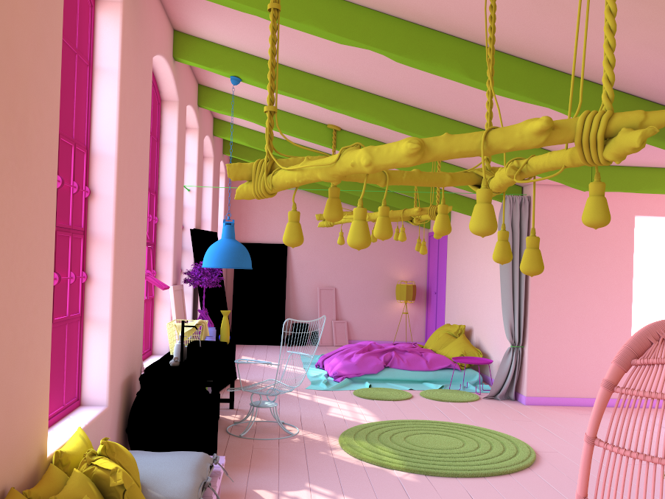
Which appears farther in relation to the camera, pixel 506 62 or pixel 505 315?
pixel 505 315

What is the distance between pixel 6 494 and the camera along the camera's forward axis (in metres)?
2.85

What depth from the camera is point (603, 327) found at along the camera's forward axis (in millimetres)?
8781

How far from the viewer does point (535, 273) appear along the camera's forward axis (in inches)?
112

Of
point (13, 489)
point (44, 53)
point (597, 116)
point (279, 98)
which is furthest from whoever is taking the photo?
point (279, 98)

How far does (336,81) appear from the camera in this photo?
6.84 metres

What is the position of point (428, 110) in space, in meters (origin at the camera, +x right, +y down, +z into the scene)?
(1.00, -1.45, 6.88)

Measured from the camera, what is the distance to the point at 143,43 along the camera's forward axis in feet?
17.6

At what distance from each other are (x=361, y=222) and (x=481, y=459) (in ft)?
13.1

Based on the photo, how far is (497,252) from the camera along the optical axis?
3.38 meters

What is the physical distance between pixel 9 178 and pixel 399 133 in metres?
5.96

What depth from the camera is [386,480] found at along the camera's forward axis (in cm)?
538

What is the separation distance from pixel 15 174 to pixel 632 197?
26.5 feet

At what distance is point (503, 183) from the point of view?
3031 mm

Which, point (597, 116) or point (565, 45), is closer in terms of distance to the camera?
point (597, 116)

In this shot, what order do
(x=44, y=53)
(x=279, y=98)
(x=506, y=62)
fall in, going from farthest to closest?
(x=279, y=98) > (x=506, y=62) > (x=44, y=53)

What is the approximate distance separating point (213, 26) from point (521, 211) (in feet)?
15.6

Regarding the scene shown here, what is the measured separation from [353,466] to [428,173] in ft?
10.5

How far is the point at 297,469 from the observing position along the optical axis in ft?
18.3

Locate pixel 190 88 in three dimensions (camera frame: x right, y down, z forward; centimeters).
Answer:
(-175, -198, 804)

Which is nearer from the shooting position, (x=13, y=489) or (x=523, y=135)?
(x=523, y=135)

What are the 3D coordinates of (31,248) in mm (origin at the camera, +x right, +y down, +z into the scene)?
(-1424, -3, 3060)

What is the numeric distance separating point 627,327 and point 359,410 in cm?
383
